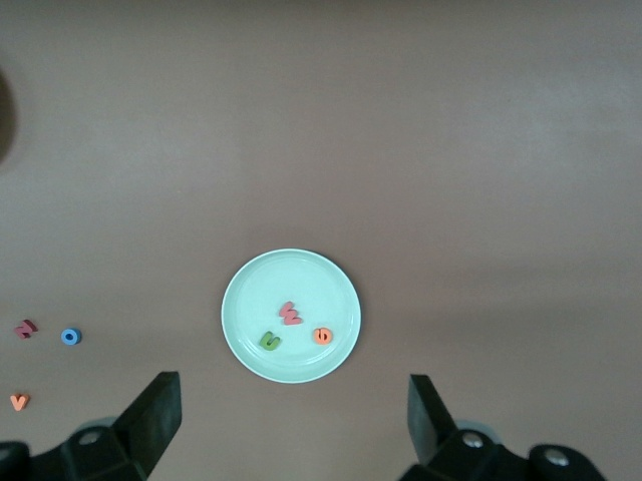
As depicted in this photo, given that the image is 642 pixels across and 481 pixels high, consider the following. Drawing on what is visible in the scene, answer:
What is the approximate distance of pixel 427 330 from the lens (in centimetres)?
57.3

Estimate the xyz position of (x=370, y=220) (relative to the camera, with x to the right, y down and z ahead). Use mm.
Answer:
(67, -30, 554)

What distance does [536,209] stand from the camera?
54.7cm

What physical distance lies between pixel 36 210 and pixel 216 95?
1.035ft

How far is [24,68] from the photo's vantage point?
53.8 cm

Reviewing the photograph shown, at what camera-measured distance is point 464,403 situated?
0.587 metres

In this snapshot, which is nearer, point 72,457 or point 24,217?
point 72,457

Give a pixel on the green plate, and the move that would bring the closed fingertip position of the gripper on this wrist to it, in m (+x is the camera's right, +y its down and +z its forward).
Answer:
(291,276), offset (-0.036, -0.010, 0.400)

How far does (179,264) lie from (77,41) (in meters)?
0.337

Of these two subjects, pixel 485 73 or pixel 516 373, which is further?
pixel 516 373

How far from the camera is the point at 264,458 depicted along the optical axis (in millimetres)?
608

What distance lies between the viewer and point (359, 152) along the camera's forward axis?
54.2cm

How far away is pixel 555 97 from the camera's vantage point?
52.7 centimetres

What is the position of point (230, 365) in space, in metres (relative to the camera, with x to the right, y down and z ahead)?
(-0.142, 0.188, 0.589)

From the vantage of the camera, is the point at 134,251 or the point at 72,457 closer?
the point at 72,457

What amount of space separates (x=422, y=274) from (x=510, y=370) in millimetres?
200

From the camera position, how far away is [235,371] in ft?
1.936

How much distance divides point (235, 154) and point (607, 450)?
715 millimetres
